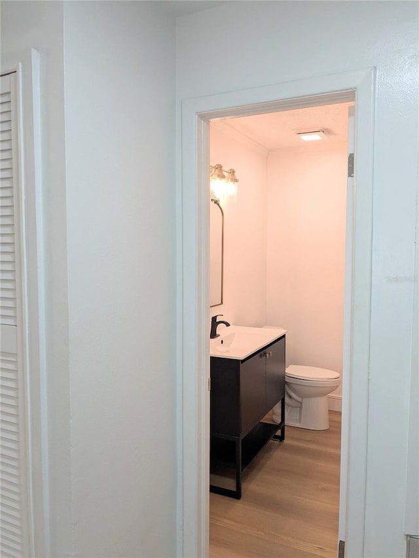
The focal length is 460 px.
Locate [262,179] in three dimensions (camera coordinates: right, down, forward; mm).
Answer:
(514, -970, 4453)

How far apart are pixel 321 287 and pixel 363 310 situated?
9.14ft

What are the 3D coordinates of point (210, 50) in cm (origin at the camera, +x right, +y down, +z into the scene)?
(0, -96, 191)

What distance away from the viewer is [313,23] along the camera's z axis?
171 cm

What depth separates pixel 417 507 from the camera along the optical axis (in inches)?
63.9

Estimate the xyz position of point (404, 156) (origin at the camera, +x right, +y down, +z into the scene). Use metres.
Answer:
(0.67, -0.42, 1.58)

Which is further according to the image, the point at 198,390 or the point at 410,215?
the point at 198,390

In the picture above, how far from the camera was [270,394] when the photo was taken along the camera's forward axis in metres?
3.39

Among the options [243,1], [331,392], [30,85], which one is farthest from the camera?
[331,392]

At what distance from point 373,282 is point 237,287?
2326 mm

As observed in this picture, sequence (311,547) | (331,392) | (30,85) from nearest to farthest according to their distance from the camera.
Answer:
1. (30,85)
2. (311,547)
3. (331,392)

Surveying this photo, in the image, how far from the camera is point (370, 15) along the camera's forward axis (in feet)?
5.28

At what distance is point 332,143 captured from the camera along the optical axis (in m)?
4.24

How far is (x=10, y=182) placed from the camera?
1.53 metres

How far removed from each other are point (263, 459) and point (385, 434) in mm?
1915

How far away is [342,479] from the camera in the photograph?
1.80 meters

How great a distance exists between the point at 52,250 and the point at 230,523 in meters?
1.98

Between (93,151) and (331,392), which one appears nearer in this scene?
(93,151)

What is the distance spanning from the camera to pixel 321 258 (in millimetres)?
4391

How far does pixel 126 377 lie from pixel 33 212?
27.3 inches

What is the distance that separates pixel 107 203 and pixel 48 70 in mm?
454

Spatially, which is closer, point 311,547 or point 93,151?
point 93,151

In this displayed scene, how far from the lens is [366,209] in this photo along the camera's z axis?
164cm
